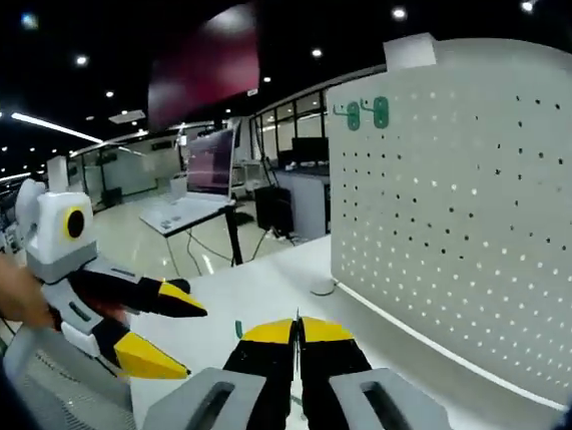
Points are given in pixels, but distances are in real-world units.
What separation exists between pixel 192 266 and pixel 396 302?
2.229m

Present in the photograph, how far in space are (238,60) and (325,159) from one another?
2.605m

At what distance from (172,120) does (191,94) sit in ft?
0.454

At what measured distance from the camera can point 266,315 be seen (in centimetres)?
34.2

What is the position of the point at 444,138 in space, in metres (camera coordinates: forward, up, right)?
(0.172, 0.085, 0.170)

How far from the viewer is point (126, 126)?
433.4 centimetres

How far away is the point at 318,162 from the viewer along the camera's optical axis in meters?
2.926

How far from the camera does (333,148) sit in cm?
33.9

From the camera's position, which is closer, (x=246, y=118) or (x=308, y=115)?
(x=308, y=115)

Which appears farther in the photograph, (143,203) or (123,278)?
(143,203)

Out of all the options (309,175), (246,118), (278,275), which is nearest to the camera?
(278,275)

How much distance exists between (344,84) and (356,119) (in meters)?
0.064

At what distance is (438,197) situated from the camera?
19.7 centimetres

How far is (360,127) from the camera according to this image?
10.88 inches

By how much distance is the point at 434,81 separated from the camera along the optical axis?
6.16 inches

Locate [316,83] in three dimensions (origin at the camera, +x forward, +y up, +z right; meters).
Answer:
(3.907, 2.840, 0.610)

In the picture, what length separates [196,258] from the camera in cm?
227.6

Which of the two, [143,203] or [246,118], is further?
[246,118]

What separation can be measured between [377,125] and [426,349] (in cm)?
33.2

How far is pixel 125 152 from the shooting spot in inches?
179.35

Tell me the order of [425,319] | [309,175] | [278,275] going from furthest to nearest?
[309,175] → [278,275] → [425,319]

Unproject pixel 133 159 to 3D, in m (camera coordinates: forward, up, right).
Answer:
(4.693, 1.567, -4.306)

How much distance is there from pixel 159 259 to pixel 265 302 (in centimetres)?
248.9
